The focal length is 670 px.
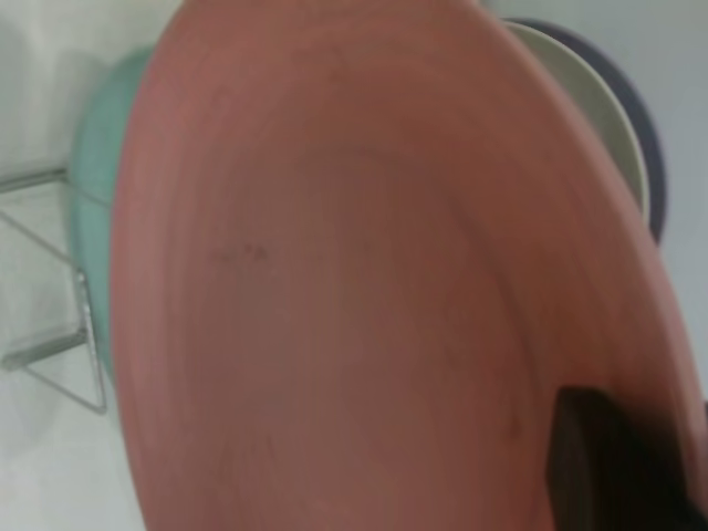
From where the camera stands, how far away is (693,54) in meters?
0.433

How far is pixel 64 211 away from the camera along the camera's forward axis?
1.107ft

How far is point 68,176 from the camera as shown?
1.089 ft

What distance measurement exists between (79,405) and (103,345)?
3.4 cm

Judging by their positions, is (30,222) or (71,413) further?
(71,413)

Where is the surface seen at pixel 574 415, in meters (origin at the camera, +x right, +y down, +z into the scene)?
(0.037, 0.024, 0.111)

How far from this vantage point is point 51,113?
324 mm

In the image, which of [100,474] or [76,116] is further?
[100,474]

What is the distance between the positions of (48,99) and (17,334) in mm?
115

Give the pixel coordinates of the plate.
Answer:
(355,278)

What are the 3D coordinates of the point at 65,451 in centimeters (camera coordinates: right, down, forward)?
(-15.1, 9.7, 36.3)

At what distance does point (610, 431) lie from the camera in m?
0.104

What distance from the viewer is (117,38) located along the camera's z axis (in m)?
0.340

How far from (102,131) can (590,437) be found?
0.268m

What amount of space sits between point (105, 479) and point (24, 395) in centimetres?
7.4

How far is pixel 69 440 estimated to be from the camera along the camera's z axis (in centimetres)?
36.4

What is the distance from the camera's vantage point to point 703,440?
0.105m

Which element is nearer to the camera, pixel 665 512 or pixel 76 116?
pixel 665 512
